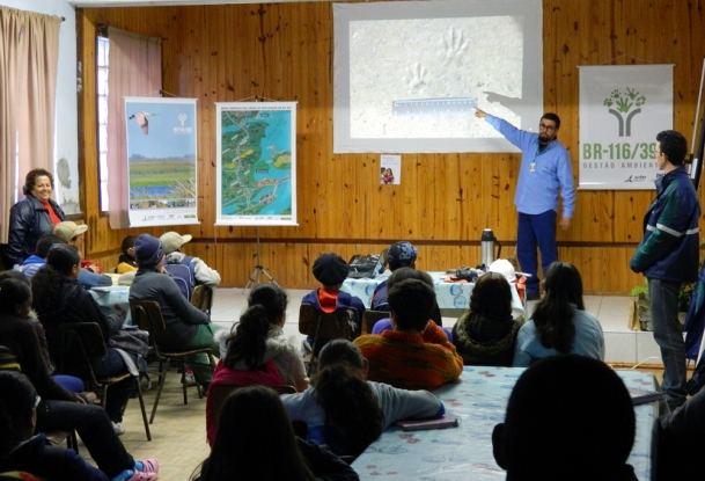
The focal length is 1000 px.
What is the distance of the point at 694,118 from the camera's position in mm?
8766

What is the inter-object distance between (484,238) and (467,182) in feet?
6.07

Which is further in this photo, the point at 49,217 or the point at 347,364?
the point at 49,217

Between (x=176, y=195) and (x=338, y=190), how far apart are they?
1532 mm

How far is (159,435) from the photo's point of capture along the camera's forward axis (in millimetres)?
5160

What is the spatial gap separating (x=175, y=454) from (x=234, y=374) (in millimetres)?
1304

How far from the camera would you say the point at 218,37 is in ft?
31.8

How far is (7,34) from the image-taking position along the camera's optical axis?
7.44 m

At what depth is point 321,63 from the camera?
9.49 metres

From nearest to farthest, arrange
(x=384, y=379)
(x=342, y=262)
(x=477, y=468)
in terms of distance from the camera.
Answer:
(x=477, y=468), (x=384, y=379), (x=342, y=262)

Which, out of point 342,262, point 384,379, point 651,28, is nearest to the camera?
point 384,379

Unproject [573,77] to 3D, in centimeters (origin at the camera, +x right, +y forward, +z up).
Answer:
(199, 897, 147)

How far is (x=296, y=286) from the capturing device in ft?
31.9

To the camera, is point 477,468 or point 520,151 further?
point 520,151

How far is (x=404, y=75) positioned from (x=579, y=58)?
63.6 inches

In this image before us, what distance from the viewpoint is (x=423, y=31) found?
930 centimetres

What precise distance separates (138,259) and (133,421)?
0.89 meters

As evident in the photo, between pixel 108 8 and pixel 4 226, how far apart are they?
2659mm

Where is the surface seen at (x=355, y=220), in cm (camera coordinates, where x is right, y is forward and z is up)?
(3, 952, 19)

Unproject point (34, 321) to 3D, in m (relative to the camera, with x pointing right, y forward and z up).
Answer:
(-1.35, 4.22, -0.34)

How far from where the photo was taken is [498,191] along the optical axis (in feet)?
30.2

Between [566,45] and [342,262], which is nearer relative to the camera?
[342,262]

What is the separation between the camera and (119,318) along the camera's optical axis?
16.2 ft
